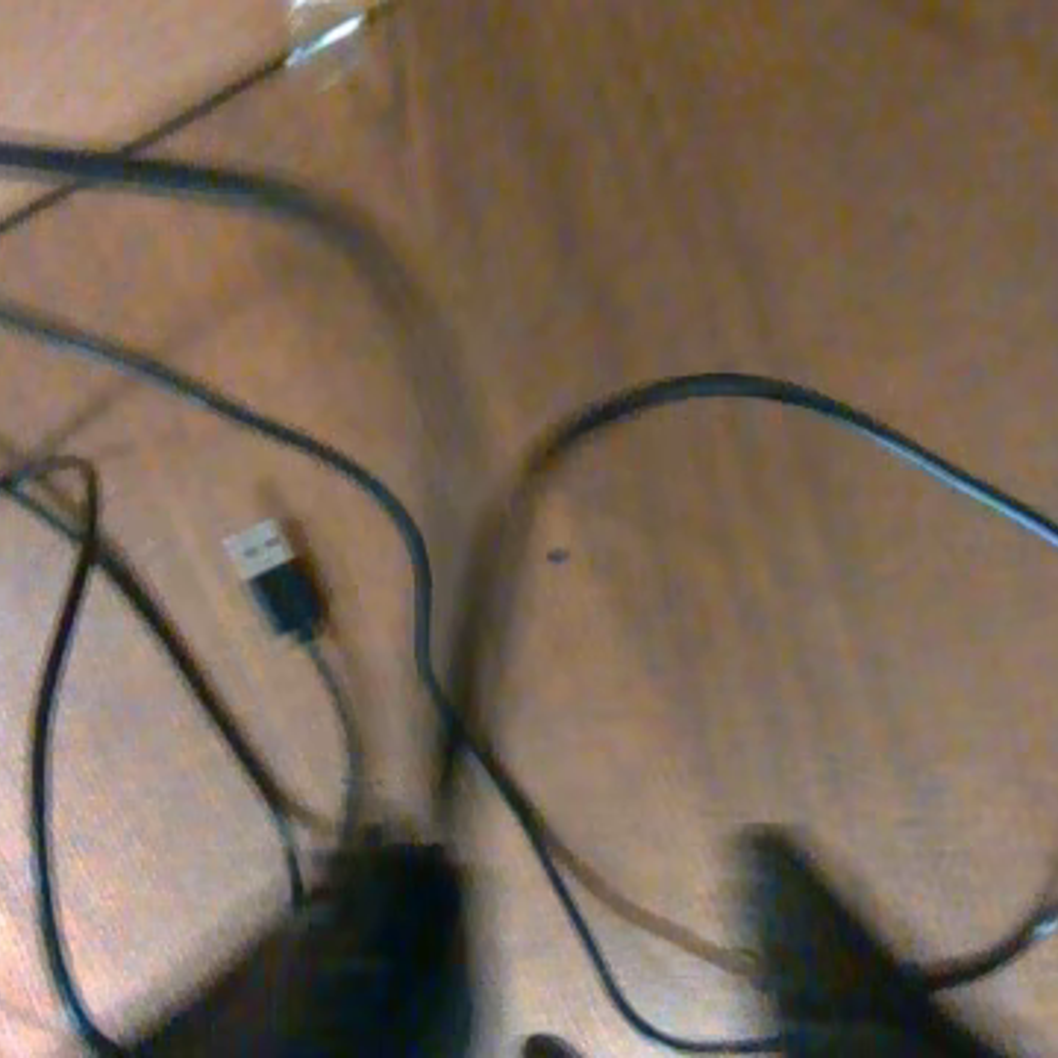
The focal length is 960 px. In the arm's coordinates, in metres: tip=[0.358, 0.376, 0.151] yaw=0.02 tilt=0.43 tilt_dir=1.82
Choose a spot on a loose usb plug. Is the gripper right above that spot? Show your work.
Loose usb plug: at (263, 565)
Spot straight below the gripper: (652, 636)
Gap right in the image ~ -0.107 m
Gap up in the image ~ 0.016 m
Image right, in the arm's axes = (cos(yaw), sin(yaw)) = (cos(0.02), sin(0.02)) = (1.000, 0.020)
Image up, in the arm's axes = (-sin(yaw), cos(yaw)) = (-0.020, 1.000)
Move = gap right * image right + gap up * image up = -0.107 * (1.000, 0.020) + 0.016 * (-0.020, 1.000) = (-0.107, 0.014) m
Goal = tip + move = (0.358, 0.376) + (-0.107, 0.014) = (0.251, 0.390) m
Distance to move = sqrt((-0.107)**2 + 0.014**2) = 0.108 m
Lined up (within 0.02 m)? 0.108 >= 0.02, so no
